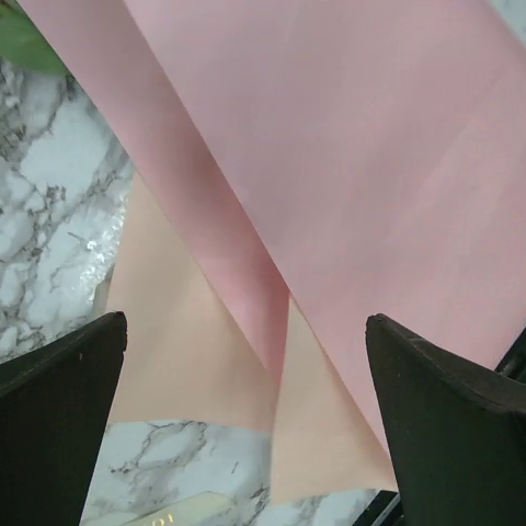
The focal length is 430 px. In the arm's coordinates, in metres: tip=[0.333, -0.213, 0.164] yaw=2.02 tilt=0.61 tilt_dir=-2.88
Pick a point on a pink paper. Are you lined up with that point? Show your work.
Pink paper: pixel (453, 121)
Spot straight below the gripper: (224, 236)
Error right in the picture ≈ 0.140 m
Error up in the picture ≈ 0.074 m
Picture right, in the arm's axes = (cos(yaw), sin(yaw)) = (cos(2.02), sin(2.02)) = (-0.434, 0.901)
Picture up, in the arm's axes = (-sin(yaw), cos(yaw)) = (-0.901, -0.434)
Move = error right × picture right + error up × picture up = 0.140 × (-0.434, 0.901) + 0.074 × (-0.901, -0.434) = (-0.127, 0.094) m
Target = tip + move = (0.333, -0.213) + (-0.127, 0.094) = (0.206, -0.119) m
Length of the move = √((-0.127)² + 0.094²) = 0.158 m
Lined up (within 0.02 m)? 0.158 ≥ 0.02, so no
